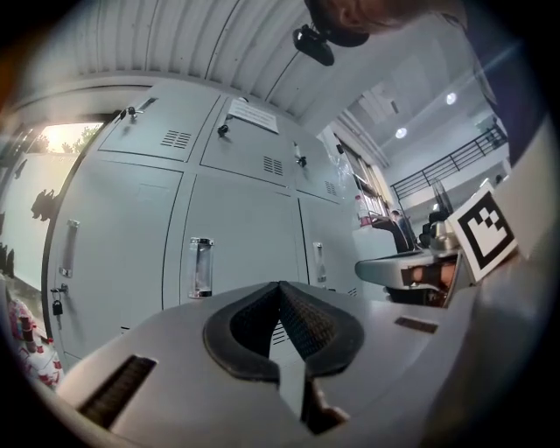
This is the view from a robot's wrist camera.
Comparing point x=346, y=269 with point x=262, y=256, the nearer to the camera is point x=262, y=256.
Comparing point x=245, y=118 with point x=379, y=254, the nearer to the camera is point x=245, y=118.
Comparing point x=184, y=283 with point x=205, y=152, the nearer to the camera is point x=184, y=283.
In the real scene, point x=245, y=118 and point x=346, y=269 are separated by 66.0 cm, point to point.
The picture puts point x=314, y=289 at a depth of 9.4 cm.
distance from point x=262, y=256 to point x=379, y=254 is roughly 55.4 cm
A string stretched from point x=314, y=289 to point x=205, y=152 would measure 37.0 cm.
